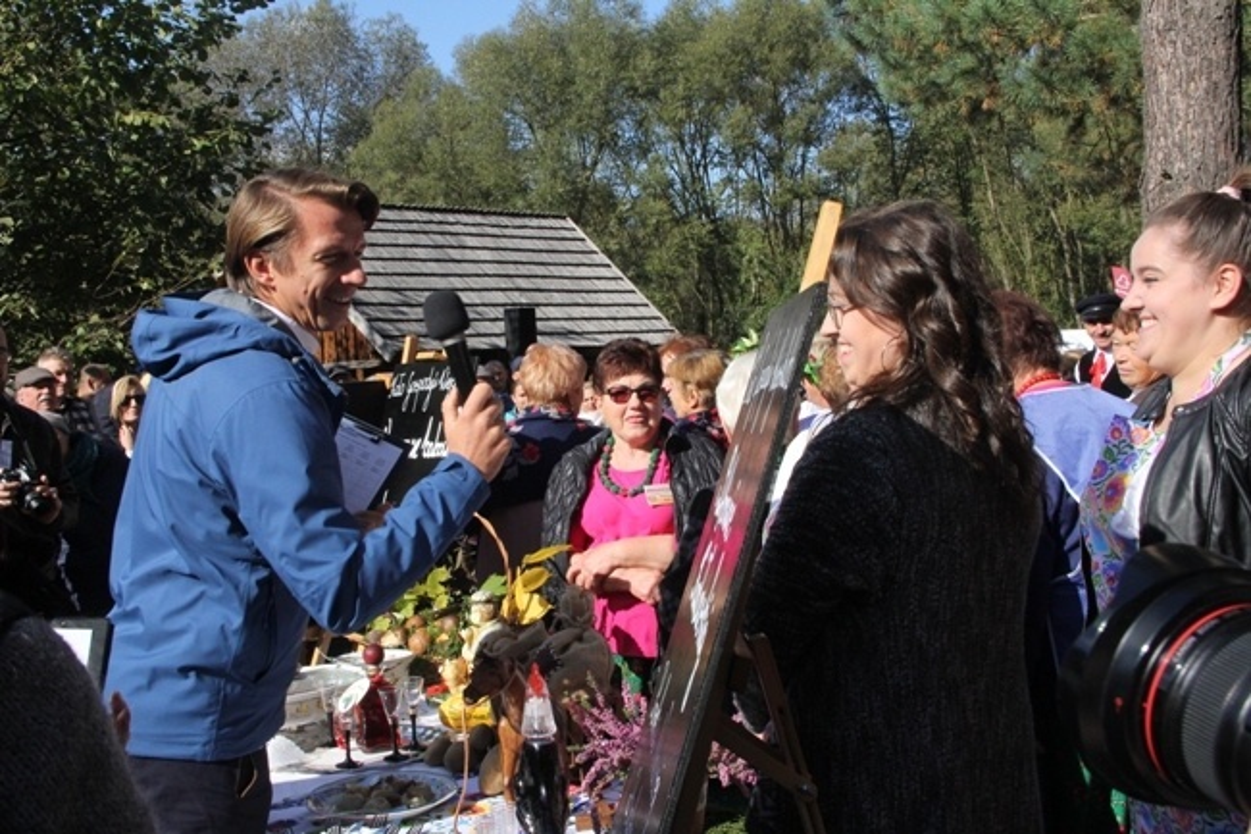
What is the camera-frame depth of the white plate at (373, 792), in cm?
303.6
